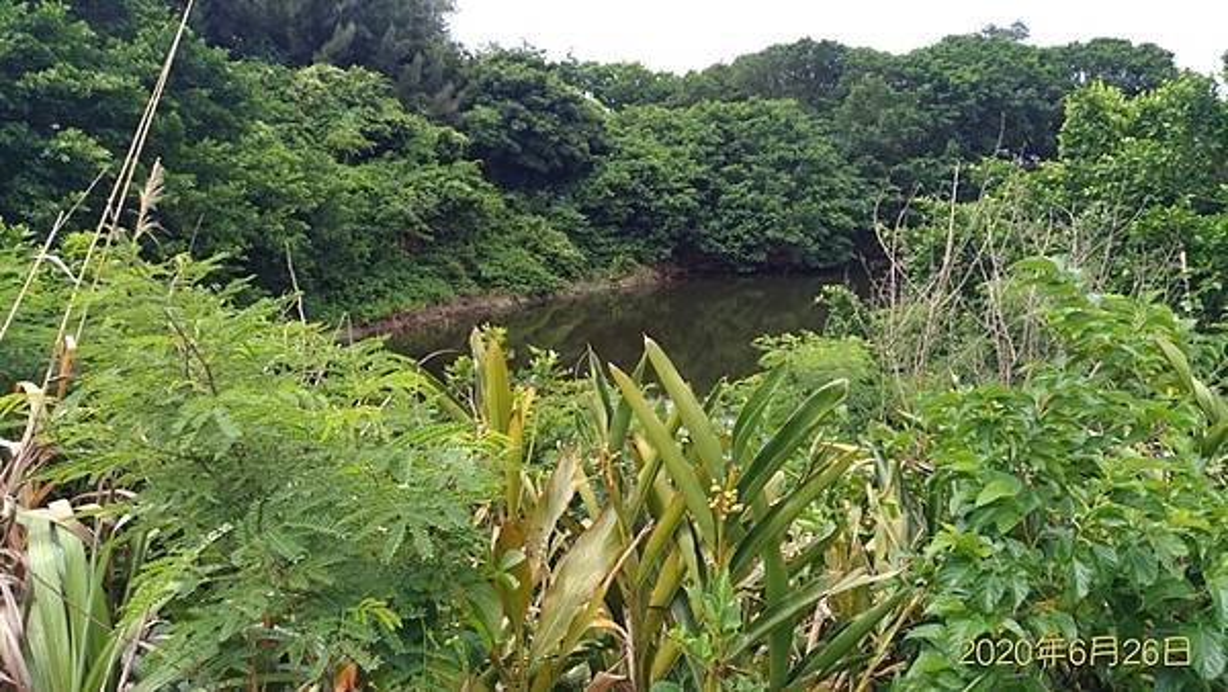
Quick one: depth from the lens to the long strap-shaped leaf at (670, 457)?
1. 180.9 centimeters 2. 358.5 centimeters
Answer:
2
